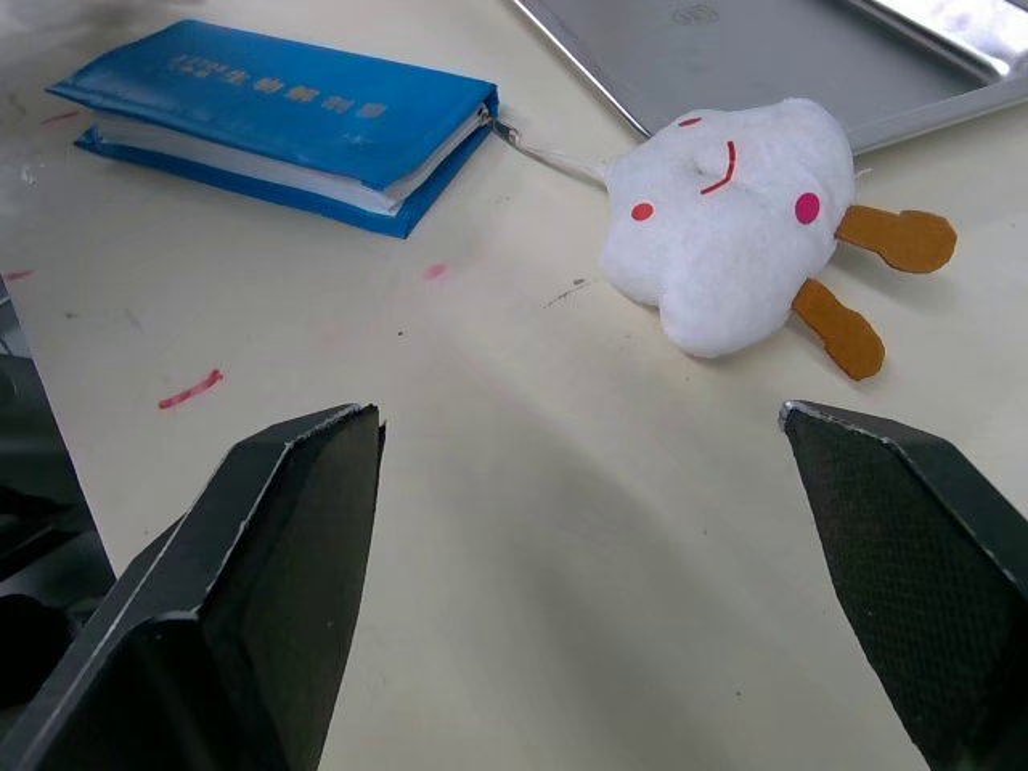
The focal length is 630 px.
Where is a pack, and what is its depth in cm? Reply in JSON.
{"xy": [272, 119], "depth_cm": 24.8}
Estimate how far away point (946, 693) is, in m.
0.066
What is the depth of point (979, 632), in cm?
6.1
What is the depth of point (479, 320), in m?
0.214
